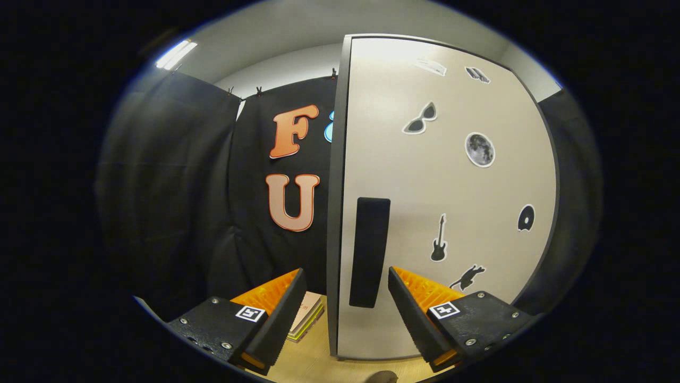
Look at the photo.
The spot at pixel <237, 305> — depth?
Its depth is about 2.4 inches.
